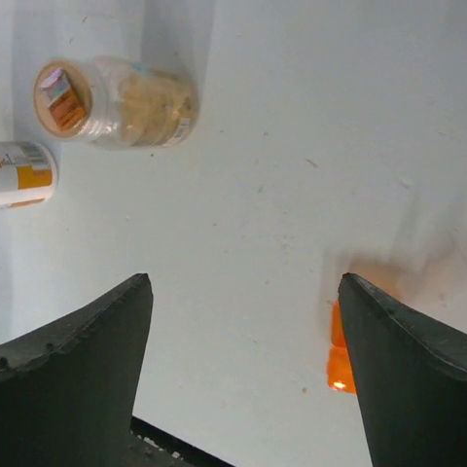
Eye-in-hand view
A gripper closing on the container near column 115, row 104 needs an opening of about 0.046 metres.
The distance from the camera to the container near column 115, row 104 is 0.208 metres.
